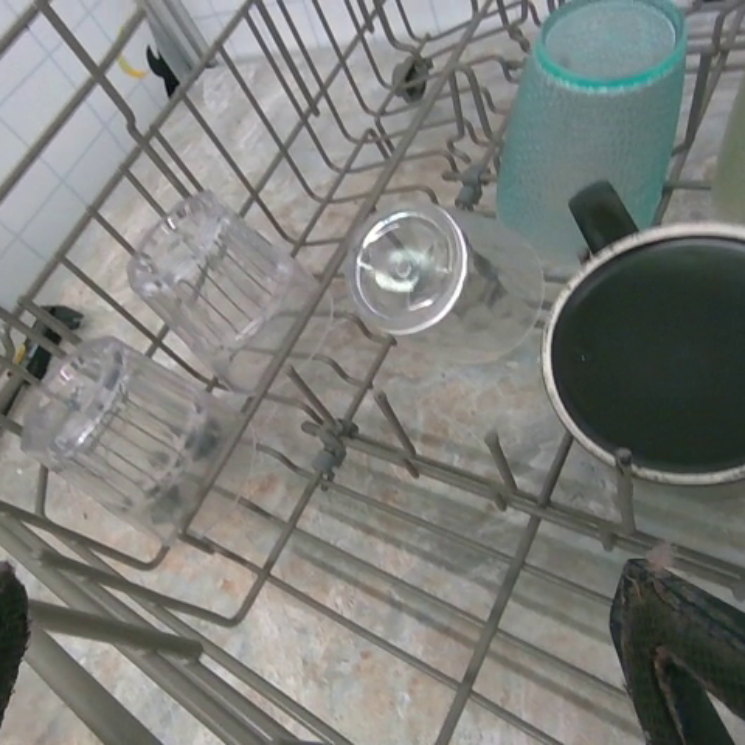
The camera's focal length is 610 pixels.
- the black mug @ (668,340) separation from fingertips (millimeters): 145
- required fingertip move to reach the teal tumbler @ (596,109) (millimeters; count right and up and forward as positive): +107, +63, +180
